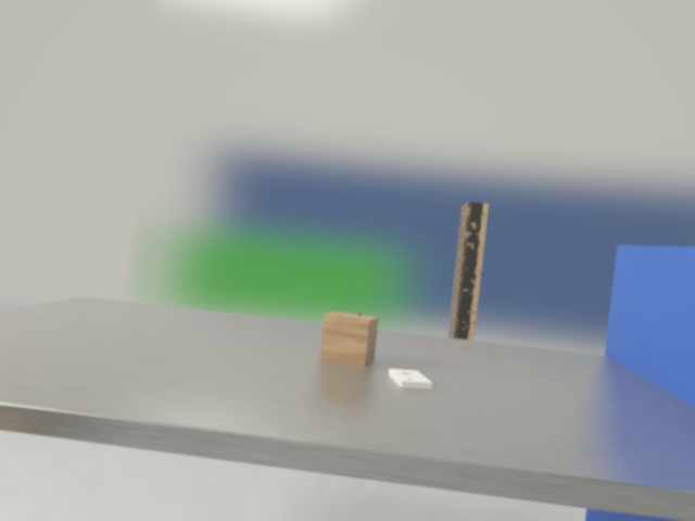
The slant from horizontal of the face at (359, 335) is 90 degrees.
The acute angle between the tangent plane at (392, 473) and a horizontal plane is 90 degrees.
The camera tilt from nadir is 88 degrees.
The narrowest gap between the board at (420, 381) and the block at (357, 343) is 5.3 cm.
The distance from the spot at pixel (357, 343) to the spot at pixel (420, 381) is 14.8 cm.
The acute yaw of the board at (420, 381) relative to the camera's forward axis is 10 degrees.
